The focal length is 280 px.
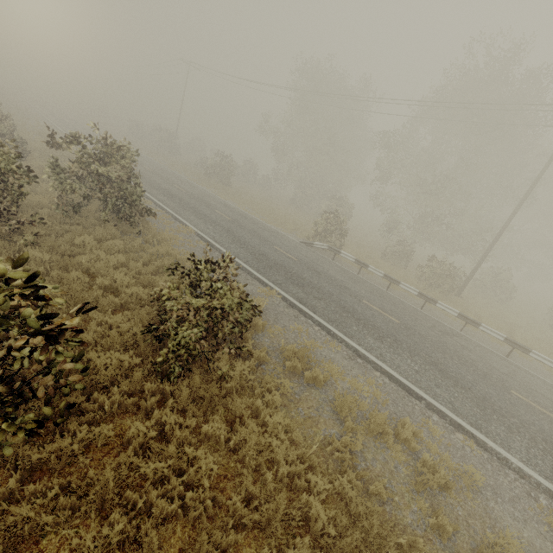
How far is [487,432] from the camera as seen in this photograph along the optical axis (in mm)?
7211

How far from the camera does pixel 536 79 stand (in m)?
19.0

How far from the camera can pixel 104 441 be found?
14.4 ft

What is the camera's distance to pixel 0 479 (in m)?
3.51

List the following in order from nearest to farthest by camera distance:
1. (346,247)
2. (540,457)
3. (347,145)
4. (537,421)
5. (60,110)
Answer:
(540,457) < (537,421) < (346,247) < (347,145) < (60,110)

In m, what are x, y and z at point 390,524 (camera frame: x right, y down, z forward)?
(1.93, 4.20, 4.70)

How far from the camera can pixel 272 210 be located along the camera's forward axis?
81.2 feet

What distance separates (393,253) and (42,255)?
2099 centimetres

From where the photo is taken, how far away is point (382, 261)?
21078 millimetres

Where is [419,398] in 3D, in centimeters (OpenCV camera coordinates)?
(400, 342, 773)

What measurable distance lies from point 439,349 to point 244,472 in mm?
9121

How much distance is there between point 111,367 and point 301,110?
31.9m

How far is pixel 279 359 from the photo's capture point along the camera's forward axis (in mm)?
7457

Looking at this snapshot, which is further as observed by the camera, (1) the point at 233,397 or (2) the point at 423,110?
(2) the point at 423,110

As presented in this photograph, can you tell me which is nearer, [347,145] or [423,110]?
[423,110]

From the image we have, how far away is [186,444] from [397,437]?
15.4ft

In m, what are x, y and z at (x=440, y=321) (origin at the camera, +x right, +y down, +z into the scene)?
(8.11, 2.25, 13.70)

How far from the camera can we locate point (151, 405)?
201 inches

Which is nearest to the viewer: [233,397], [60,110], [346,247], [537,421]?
[233,397]

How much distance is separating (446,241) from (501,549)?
27.6 metres

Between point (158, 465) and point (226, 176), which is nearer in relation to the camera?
point (158, 465)
